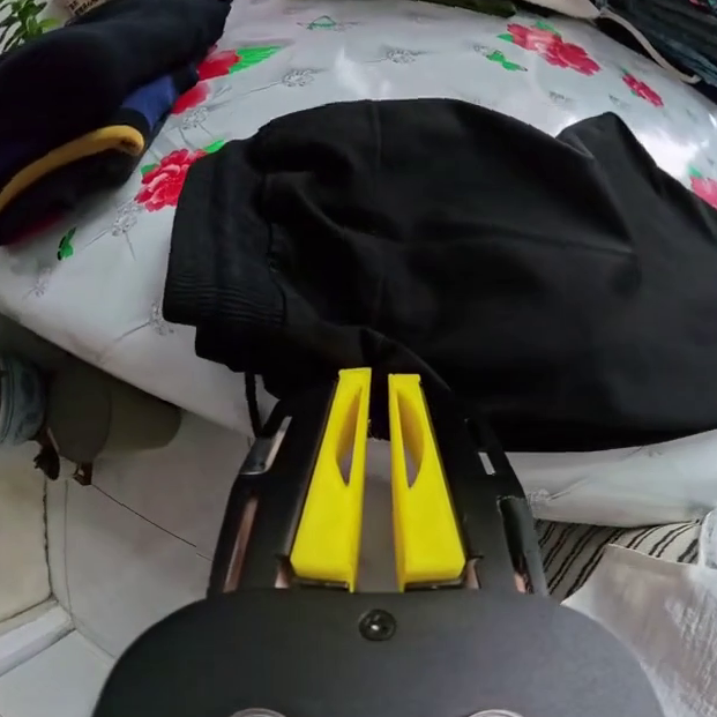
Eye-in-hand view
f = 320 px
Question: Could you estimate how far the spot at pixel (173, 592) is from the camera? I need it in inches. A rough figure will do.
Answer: 33 in, roughly.

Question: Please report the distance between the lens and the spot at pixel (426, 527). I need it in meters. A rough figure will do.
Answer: Close to 0.07 m.

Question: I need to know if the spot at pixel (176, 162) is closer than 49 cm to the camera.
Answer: Yes

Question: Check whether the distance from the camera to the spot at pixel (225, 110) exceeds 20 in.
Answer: No

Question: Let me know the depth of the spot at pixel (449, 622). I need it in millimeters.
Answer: Its depth is about 43 mm.

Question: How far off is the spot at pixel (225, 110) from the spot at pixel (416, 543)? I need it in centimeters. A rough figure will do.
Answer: Looks like 37 cm.

